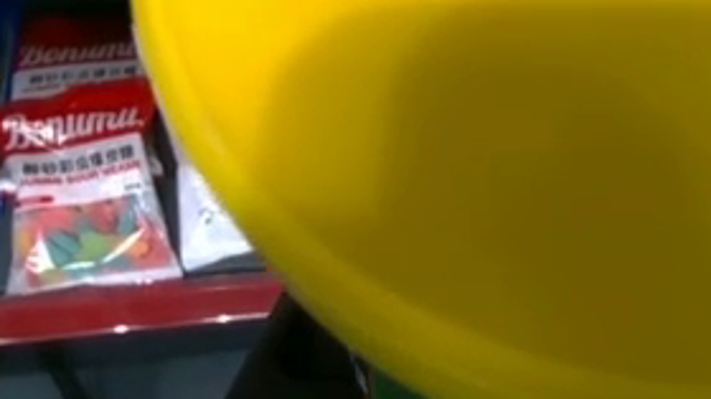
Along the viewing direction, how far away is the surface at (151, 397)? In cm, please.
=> 106.4cm
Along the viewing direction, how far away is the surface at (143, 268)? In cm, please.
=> 69.7cm
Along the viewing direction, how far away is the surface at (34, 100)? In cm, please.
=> 74.3cm
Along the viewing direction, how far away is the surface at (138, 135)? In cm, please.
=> 70.7cm
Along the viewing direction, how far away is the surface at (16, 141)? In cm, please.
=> 71.6cm
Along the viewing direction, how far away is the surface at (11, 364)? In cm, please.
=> 108.1cm
